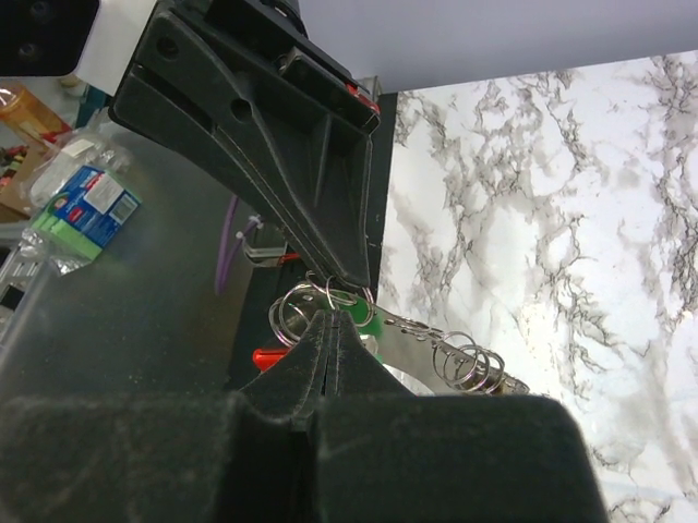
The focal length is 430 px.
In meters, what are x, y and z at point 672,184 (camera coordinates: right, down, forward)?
(0.343, -0.085, 0.452)

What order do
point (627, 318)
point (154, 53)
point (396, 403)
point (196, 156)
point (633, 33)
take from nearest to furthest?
point (396, 403)
point (154, 53)
point (196, 156)
point (627, 318)
point (633, 33)

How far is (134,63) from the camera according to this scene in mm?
162

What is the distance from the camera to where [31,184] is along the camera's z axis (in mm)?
688

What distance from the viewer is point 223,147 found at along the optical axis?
0.171 meters

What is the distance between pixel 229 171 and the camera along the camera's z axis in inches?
6.83

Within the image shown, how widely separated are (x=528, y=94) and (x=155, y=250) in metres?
0.561

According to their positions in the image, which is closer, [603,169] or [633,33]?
[603,169]

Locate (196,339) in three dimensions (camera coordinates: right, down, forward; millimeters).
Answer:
(-186, 91, 514)

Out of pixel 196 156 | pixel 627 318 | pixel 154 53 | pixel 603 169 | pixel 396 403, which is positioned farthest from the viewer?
pixel 603 169

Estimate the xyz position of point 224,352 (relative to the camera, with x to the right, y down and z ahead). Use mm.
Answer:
(-148, 102, 494)

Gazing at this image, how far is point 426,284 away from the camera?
47.1 cm

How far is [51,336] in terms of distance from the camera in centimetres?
58.2

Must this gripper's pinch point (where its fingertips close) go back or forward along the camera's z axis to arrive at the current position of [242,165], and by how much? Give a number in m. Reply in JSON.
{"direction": "forward", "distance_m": 0.021}

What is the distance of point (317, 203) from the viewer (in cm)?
17.1

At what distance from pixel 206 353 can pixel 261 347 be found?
7.0 cm

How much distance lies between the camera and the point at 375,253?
51.2cm

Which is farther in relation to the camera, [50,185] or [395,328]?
[50,185]

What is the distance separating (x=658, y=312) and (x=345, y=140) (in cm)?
36.1

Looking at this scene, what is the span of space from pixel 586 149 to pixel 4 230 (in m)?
0.848

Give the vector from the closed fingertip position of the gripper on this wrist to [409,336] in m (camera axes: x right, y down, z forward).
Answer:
(0.031, 0.011, 0.034)

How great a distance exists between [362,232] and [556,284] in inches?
12.80

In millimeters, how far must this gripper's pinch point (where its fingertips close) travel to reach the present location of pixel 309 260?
30

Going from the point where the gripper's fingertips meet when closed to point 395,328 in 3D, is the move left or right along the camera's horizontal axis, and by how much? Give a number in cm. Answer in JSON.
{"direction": "right", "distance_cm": 2.4}

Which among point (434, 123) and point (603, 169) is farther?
point (434, 123)

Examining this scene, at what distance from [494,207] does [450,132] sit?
140mm

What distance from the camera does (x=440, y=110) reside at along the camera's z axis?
23.72 inches
